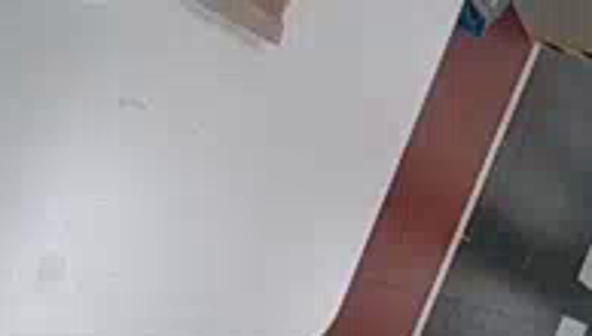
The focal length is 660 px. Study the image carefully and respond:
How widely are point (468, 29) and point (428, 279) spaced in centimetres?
123.6

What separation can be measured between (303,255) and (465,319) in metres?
3.358

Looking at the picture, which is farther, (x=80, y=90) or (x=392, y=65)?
(x=392, y=65)

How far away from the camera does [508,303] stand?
435.8cm

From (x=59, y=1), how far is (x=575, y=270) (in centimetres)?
628.0

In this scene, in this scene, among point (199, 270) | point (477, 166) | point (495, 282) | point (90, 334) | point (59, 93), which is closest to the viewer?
point (59, 93)

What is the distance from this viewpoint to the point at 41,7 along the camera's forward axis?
1.023ft

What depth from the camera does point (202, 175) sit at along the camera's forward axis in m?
0.426

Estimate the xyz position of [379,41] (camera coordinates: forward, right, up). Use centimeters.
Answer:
(53.2, 6.9, 10.2)

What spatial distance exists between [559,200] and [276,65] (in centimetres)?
462.3

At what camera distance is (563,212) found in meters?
4.802

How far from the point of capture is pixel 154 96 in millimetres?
376

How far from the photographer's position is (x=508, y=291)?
168.01 inches

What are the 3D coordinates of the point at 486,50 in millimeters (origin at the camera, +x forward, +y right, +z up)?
(2759, 819, 504)

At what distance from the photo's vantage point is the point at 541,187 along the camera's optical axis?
13.558ft

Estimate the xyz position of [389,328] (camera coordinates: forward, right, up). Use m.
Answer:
(2.866, 0.412, -0.700)

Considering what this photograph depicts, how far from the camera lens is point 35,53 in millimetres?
317

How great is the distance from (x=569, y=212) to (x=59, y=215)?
510.1cm

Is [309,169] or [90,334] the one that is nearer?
[90,334]

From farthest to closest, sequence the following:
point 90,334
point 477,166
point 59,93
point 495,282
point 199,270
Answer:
point 495,282
point 477,166
point 199,270
point 90,334
point 59,93

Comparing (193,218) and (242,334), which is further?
(242,334)

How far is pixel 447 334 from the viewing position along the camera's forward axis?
3.526 m

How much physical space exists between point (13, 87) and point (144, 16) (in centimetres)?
7.5
